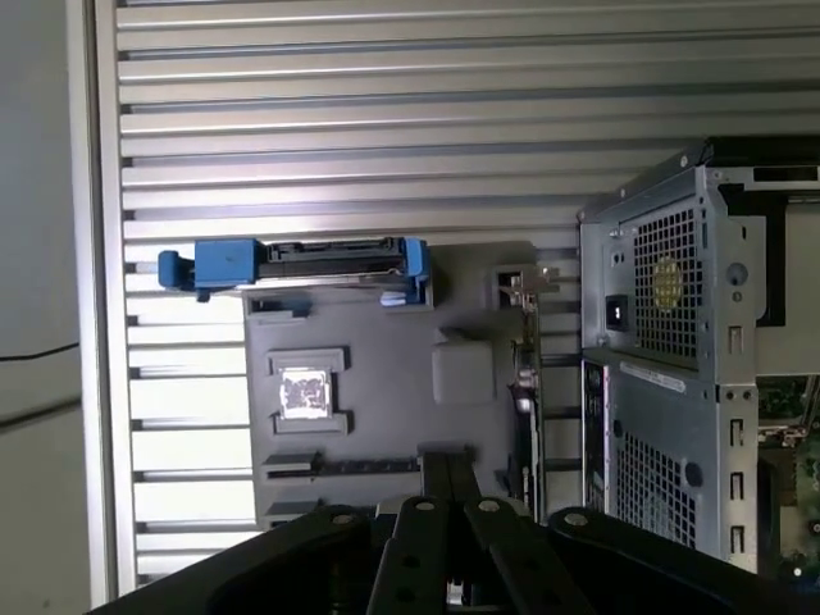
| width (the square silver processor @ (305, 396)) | 1.4 inches |
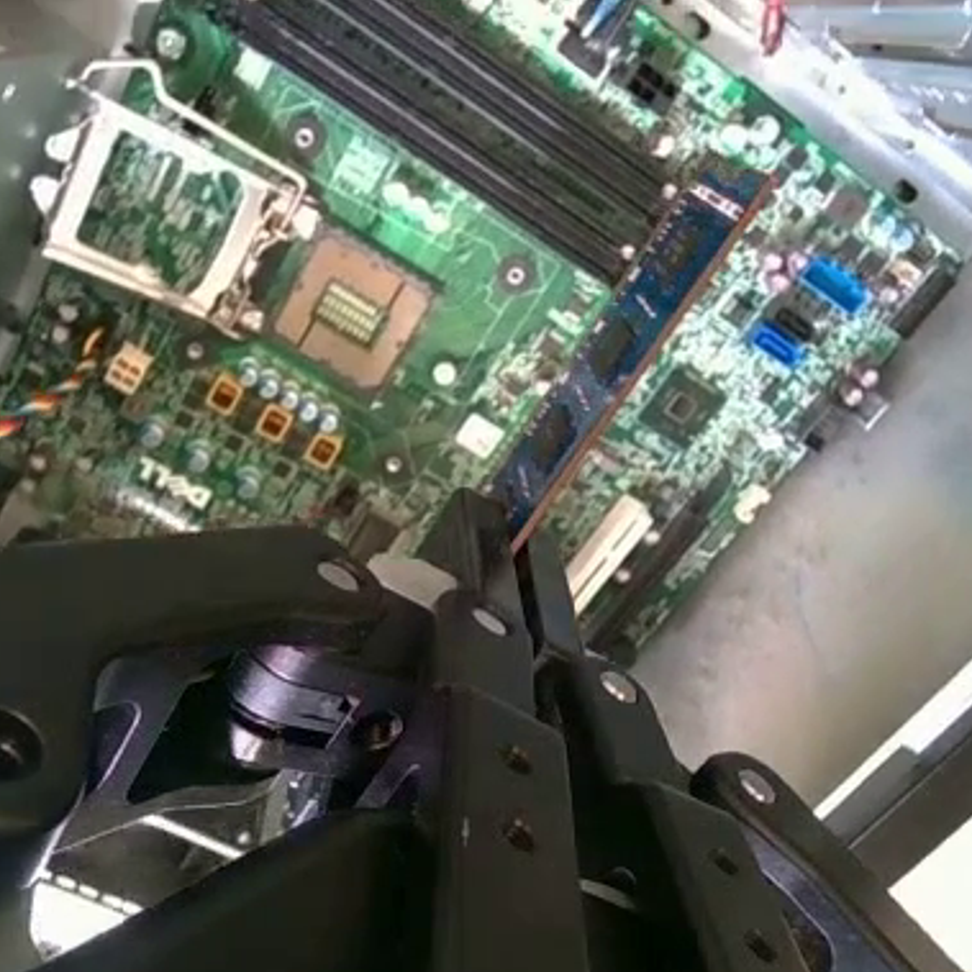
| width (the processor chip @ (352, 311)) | 1.5 inches |
